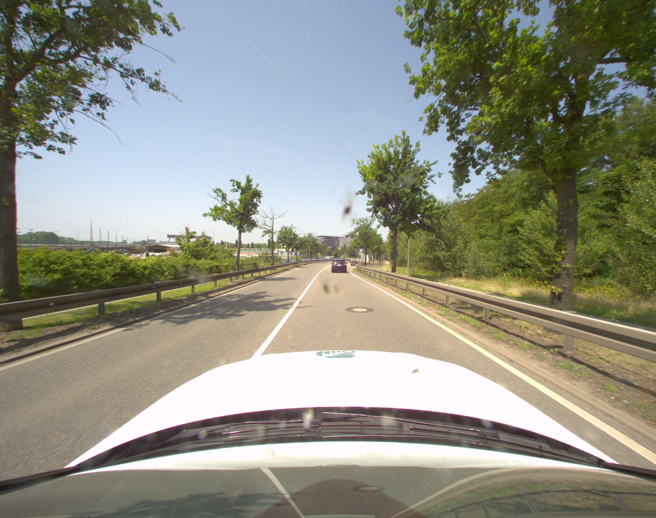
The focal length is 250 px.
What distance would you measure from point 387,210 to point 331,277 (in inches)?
270

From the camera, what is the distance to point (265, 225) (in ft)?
93.4

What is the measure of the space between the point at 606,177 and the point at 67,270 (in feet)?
90.2

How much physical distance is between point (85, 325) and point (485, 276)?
18.3 m

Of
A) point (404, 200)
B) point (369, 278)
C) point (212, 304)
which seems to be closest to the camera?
point (212, 304)

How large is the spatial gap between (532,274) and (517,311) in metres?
13.1

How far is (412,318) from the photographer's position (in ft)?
20.5

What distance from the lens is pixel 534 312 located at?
4042mm

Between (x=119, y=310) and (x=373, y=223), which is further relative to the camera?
(x=373, y=223)

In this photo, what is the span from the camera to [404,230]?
53.4 feet

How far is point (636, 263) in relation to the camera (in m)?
8.67

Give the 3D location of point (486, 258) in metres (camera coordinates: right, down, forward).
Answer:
(11.56, 0.10, 18.47)

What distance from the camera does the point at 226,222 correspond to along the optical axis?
16.2 metres

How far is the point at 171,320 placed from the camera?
6316mm

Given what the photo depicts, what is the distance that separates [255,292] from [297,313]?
5436 mm

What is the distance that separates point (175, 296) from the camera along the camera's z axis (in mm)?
8785

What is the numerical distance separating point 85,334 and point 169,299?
11.7 ft

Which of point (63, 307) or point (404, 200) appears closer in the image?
point (63, 307)

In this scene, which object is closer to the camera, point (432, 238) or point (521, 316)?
point (521, 316)

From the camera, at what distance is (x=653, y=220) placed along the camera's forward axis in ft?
29.1

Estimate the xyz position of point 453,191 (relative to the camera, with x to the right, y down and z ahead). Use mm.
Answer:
(3978, -2142, 8086)

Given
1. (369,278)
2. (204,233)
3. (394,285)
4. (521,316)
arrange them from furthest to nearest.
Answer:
(204,233), (369,278), (394,285), (521,316)

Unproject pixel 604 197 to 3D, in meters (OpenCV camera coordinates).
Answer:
(17.86, -3.87, 16.12)
